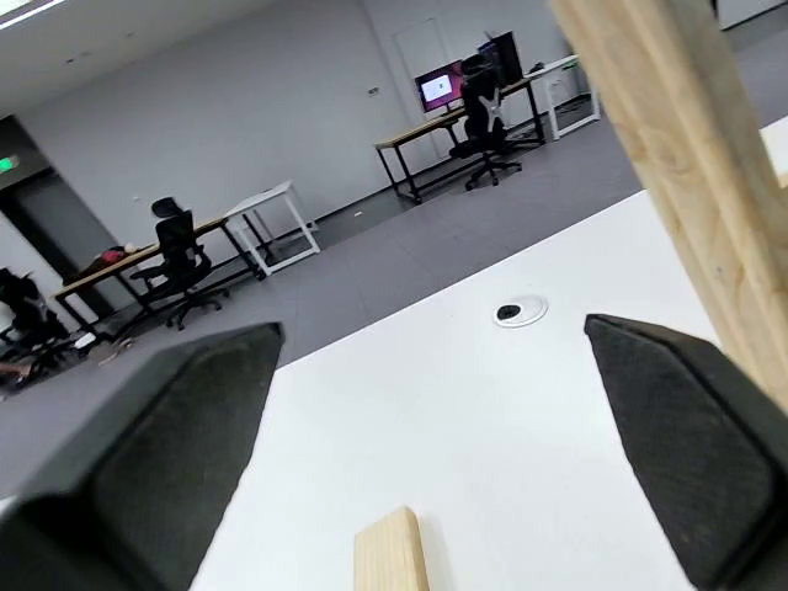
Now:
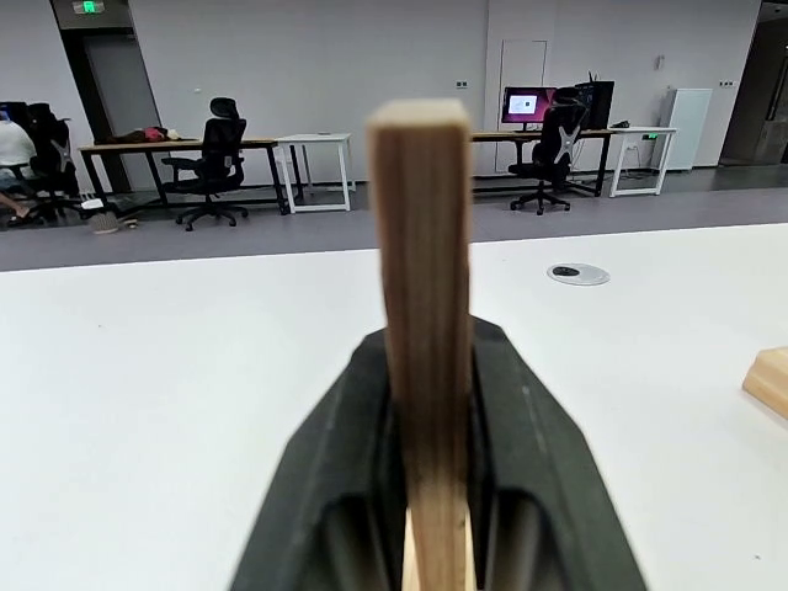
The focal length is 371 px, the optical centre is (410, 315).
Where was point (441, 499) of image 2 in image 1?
out of view
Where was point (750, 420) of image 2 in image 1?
hidden
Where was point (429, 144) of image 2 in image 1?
moved
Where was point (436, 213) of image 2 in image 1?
moved
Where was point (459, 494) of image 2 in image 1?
out of view
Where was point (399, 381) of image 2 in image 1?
on the gripper
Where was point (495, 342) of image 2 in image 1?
on the gripper
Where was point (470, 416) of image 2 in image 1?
on the gripper
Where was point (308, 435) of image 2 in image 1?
on the gripper
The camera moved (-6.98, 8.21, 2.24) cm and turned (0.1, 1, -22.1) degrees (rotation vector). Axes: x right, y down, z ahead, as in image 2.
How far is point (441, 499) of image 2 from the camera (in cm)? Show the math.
Same point in image 1: out of view, so can't triangulate
Depth ≈ 7.4 cm
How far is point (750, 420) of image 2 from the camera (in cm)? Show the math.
Same point in image 1: hidden, so can't triangulate
Depth ≈ 20.5 cm
